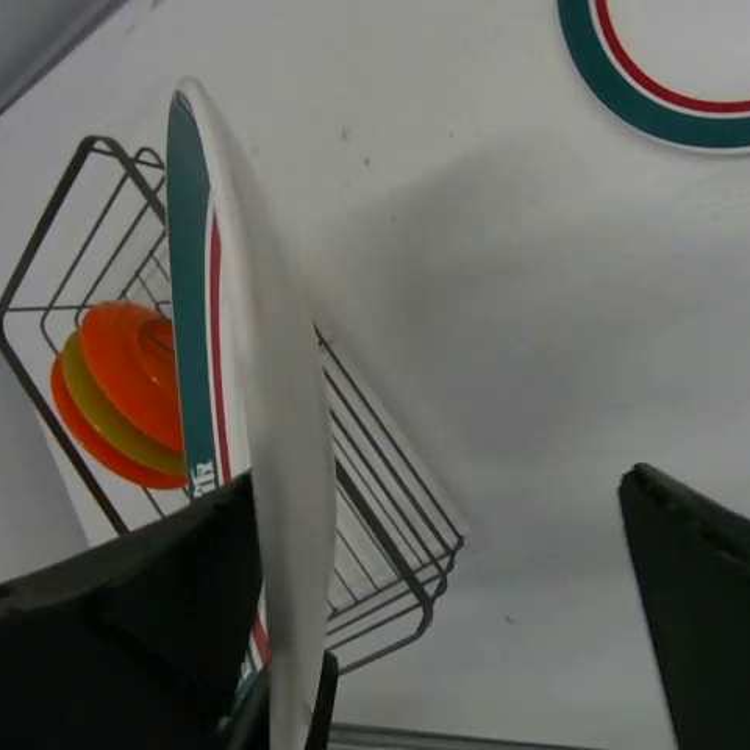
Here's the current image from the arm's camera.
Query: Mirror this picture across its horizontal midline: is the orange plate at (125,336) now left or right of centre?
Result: left
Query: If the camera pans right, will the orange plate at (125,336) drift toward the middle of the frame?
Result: no
